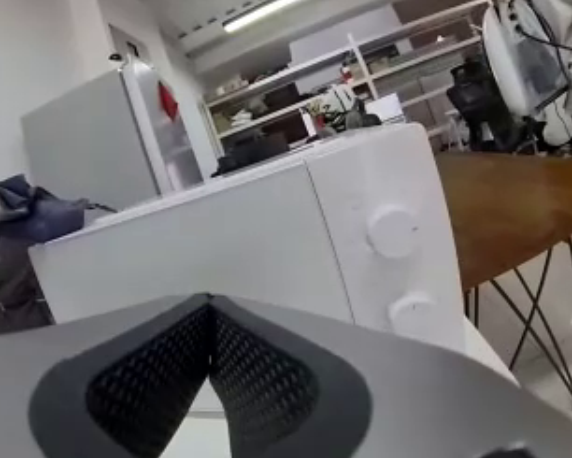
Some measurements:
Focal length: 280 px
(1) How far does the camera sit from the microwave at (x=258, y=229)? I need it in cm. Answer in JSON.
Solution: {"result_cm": 24.0}
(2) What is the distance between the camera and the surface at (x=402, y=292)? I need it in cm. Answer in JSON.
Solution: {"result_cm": 24.4}
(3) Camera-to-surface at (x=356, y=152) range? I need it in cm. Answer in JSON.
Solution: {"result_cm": 21.3}
